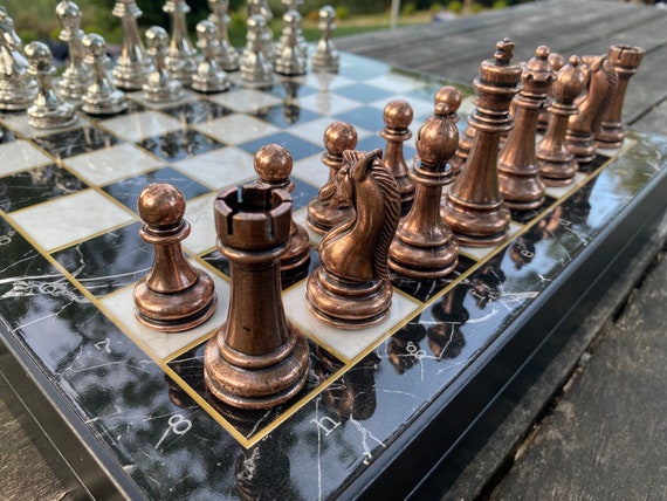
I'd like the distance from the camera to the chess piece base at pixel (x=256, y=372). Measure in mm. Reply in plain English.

Along the camera's viewing axis, the chess piece base at pixel (x=256, y=372) is 246 millimeters out.

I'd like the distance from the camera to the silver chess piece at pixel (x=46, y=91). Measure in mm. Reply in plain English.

Along the camera's viewing axis, the silver chess piece at pixel (x=46, y=91) is 414 millimeters out.

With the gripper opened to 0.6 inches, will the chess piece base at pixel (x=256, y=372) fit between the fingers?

no

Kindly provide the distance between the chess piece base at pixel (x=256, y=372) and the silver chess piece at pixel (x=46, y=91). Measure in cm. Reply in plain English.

The Euclidean distance from the chess piece base at pixel (x=256, y=372) to the silver chess piece at pixel (x=46, y=91) measures 23.1 centimeters.

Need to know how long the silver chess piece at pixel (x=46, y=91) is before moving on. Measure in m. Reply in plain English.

Judging from the image, the silver chess piece at pixel (x=46, y=91) is about 0.041 meters long.

